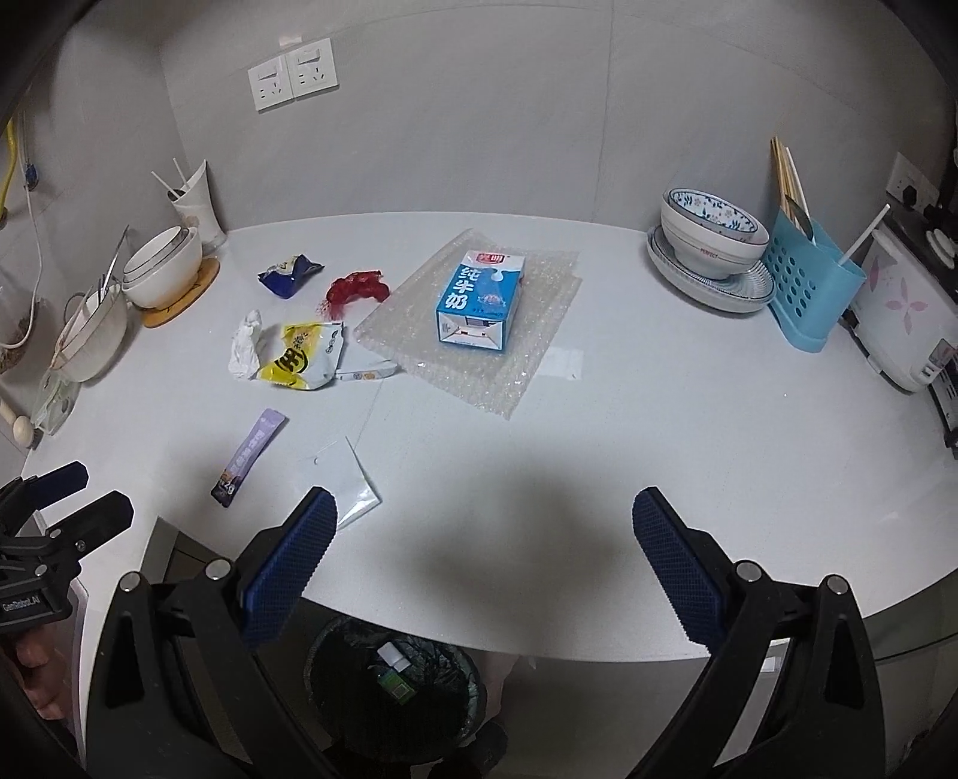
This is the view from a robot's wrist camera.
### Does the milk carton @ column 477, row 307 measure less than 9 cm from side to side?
Yes.

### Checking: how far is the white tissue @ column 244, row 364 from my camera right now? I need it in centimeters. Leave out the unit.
34.2

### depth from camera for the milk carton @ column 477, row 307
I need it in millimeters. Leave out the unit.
320

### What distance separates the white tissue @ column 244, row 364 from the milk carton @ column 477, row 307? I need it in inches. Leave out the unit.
10.3

